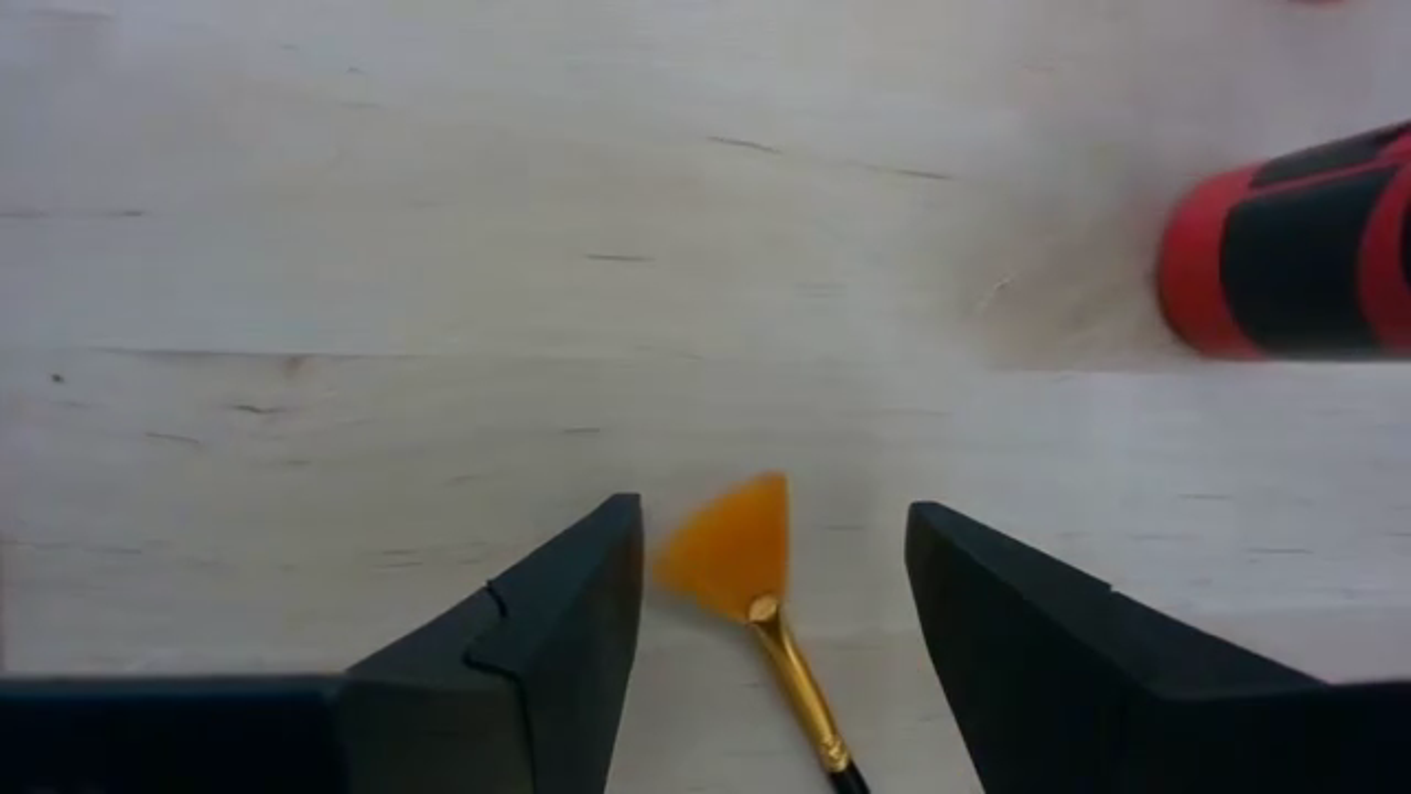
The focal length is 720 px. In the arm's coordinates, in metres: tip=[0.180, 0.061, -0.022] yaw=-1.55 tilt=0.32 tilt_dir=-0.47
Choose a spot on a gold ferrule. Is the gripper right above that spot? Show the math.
Gold ferrule: at (830, 735)
Spot straight below the gripper: (777, 528)
Error right in the image ≈ 0.004 m
Error up in the image ≈ -0.026 m
Image right, in the arm's axes = (cos(yaw), sin(yaw)) = (cos(-1.55), sin(-1.55)) = (0.021, -1.000)
Image up, in the arm's axes = (-sin(yaw), cos(yaw)) = (1.000, 0.021)
Move = error right · image right + error up · image up = 0.004 · (0.021, -1.000) + (-0.026) · (1.000, 0.021) = (-0.026, -0.005) m
New position = tip + move = (0.180, 0.061) + (-0.026, -0.005) = (0.154, 0.056) m
Length of the move = √((-0.026)² + (-0.005)²) = 0.026 m
Lined up (within 0.02 m)? 0.026 ≥ 0.02, so no
